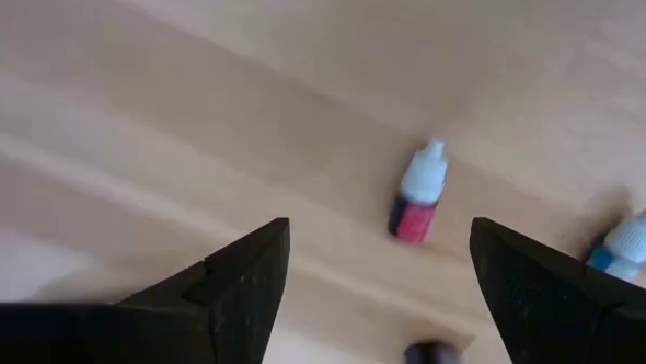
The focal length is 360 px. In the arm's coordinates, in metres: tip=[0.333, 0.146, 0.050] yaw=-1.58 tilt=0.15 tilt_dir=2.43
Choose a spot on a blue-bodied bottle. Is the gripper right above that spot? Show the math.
Blue-bodied bottle: at (626, 244)
Where the gripper would land: (386, 153)
Error right in the image ≈ 0.113 m
Error up in the image ≈ -0.039 m
Image right, in the arm's axes = (cos(yaw), sin(yaw)) = (cos(-1.58), sin(-1.58)) = (-0.009, -1.000)
Image up, in the arm's axes = (-sin(yaw), cos(yaw)) = (1.000, -0.009)
Move = error right × image right + error up × image up = 0.113 × (-0.009, -1.000) + (-0.039) × (1.000, -0.009) = (-0.040, -0.113) m
New position = tip + move = (0.333, 0.146) + (-0.040, -0.113) = (0.293, 0.033) m
Distance to move = √((-0.040)² + (-0.113)²) = 0.120 m
Lined up (within 0.02 m)? 0.120 ≥ 0.02, so no
